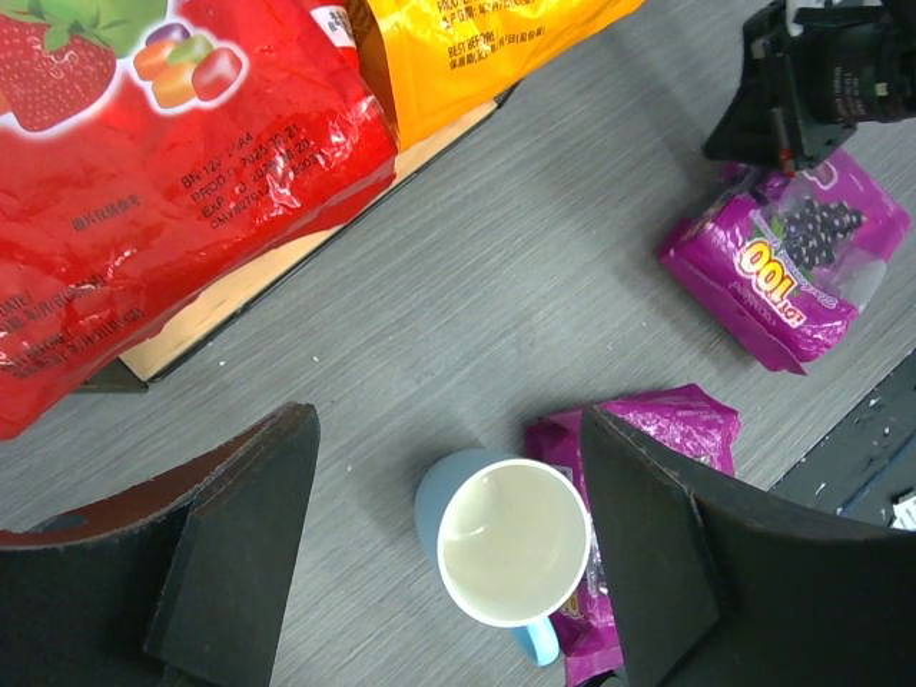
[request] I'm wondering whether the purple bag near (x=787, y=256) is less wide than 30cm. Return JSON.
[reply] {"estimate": true}
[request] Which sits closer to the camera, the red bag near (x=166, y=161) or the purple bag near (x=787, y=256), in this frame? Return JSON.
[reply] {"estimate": "red bag"}
